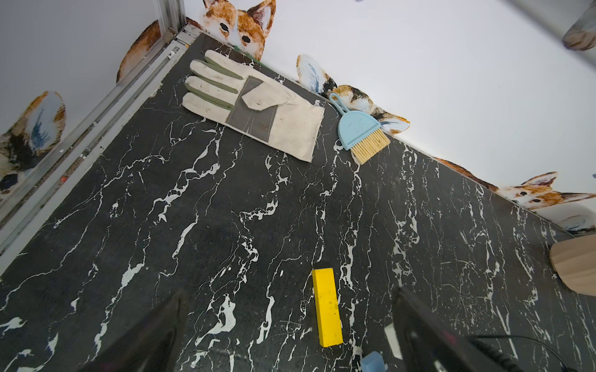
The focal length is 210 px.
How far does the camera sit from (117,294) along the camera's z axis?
241 mm

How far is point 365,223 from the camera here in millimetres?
379

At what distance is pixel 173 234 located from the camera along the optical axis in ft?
0.915

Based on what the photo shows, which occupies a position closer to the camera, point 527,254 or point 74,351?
point 74,351

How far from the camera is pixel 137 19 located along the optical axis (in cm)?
36.0

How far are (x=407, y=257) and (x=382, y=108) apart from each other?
29.9cm

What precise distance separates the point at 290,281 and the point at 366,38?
0.406 m

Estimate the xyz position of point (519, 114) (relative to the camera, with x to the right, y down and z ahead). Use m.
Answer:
(0.433, -0.119, 0.394)

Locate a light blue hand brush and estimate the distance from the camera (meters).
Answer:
(359,127), 0.447 meters

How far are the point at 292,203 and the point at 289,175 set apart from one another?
0.048 metres

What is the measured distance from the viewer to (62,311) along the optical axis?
222 mm

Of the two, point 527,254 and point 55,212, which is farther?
point 527,254

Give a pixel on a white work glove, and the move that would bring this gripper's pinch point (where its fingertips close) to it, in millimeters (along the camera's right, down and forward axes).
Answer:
(257,106), offset (-62, -179, 289)

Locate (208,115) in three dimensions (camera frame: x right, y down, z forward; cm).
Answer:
(-14.0, -10.4, 35.1)

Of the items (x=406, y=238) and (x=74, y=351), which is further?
(x=406, y=238)

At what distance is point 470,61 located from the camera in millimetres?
353

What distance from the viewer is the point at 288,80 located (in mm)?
446

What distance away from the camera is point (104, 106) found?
349 millimetres

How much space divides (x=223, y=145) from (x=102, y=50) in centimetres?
22.5
